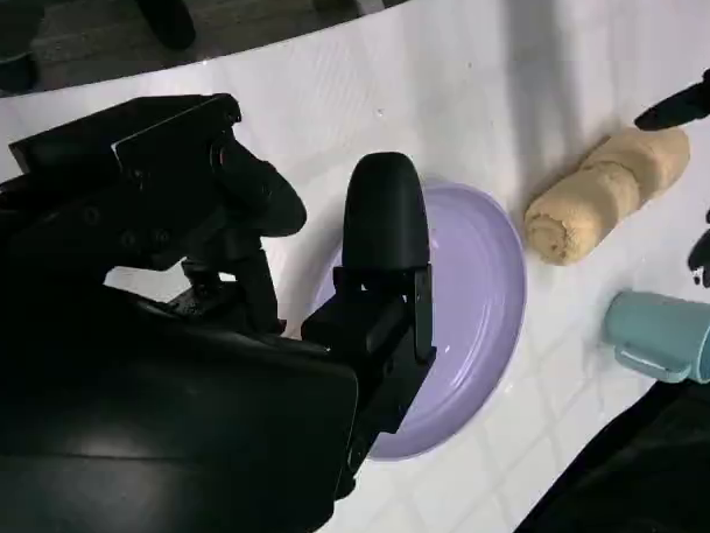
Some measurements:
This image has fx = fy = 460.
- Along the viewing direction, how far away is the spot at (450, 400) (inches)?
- 15.9 inches
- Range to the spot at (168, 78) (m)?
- 0.244 metres
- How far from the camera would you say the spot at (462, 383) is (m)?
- 0.408 metres
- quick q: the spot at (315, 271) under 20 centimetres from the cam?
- no
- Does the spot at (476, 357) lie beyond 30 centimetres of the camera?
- yes
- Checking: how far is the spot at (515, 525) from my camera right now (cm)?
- 51.5 centimetres
